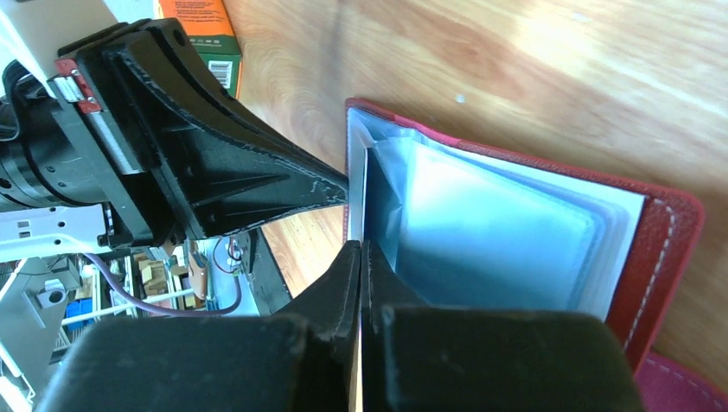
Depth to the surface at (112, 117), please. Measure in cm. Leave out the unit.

14.0

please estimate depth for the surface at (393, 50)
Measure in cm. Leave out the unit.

16.1

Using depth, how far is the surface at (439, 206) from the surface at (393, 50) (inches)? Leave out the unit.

3.1

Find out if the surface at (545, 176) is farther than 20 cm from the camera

no

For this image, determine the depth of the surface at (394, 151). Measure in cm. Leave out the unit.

14.6

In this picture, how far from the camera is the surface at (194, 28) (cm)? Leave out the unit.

36.7

